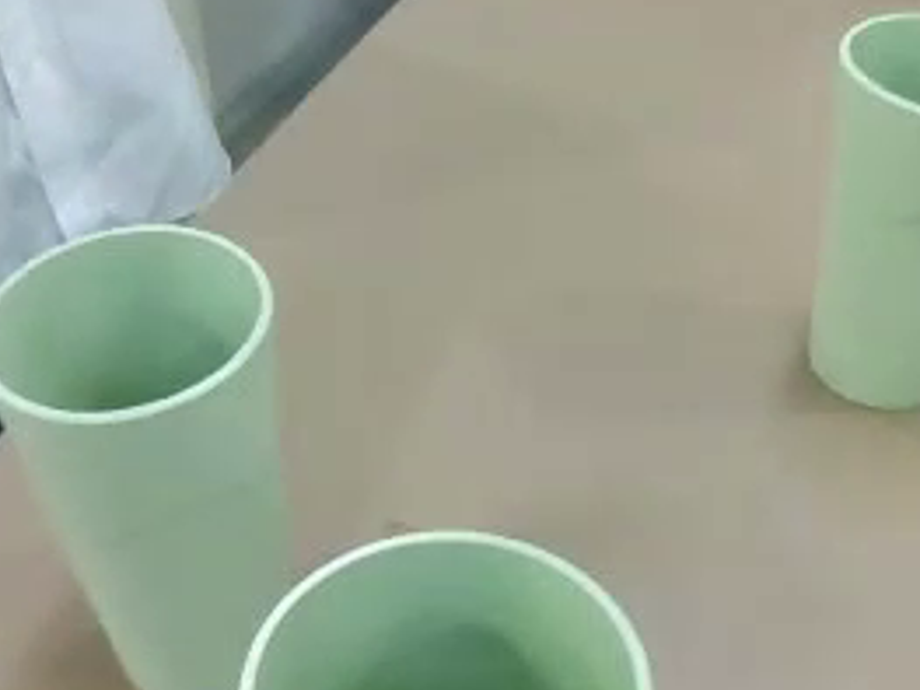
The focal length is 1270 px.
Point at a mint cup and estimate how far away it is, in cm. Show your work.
Position in the image: (131, 341)
Endpoints: (30, 476), (278, 458)
Apparent size = √((278 - 30)² + (476 - 458)²) = 249 px
Actual size ≈ 7.4 cm
Distance from the camera = focal length · actual size / apparent size = 1270 · 7.4 / 249 = 37.7 cm
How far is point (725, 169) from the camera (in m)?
0.701
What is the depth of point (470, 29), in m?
0.832
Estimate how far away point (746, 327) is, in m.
0.597
